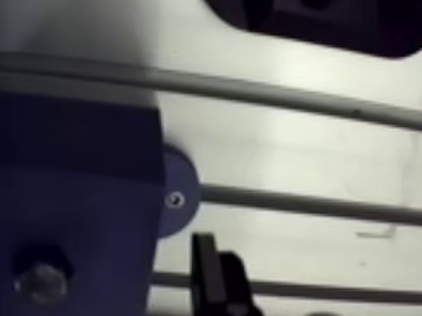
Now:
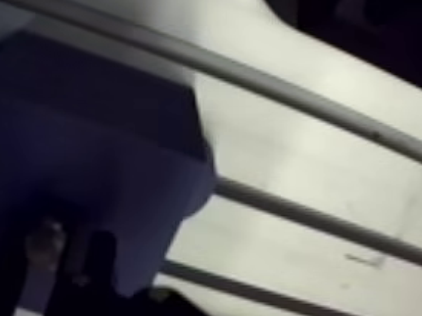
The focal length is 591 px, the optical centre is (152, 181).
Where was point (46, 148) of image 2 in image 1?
[32, 195]
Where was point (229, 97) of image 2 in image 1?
[200, 108]
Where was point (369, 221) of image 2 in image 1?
[370, 196]
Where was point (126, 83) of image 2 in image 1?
[100, 119]
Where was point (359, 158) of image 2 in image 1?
[344, 138]
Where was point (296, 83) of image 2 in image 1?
[264, 81]
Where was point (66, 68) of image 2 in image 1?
[42, 117]
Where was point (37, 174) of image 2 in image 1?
[29, 220]
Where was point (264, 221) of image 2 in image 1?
[268, 218]
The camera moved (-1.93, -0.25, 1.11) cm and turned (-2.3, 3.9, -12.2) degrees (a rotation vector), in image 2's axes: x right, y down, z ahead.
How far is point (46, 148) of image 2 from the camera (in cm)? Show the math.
Same point in image 1: (32, 195)
Lens distortion: small
With the camera's turn undone = (32, 195) rotated by (2.3, -3.9, 12.2) degrees = (-8, 141)
Disparity in x = -8 − 46 = -54 px
Pixels from centre = -8 − 152 = -160 px
Depth = (focal length × move right − pixels from centre × move ahead) ÷ disparity = (591 × (-1.93) − (-160) × 1.11) ÷ (-54) = (-1140.63 − (-177.6)) ÷ (-54) = -963.03 ÷ (-54) = 17.8 cm
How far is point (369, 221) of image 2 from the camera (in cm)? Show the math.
Same point in image 1: (370, 196)
Lens distortion: too large to triangulate
Depth ≈ 26.3 cm
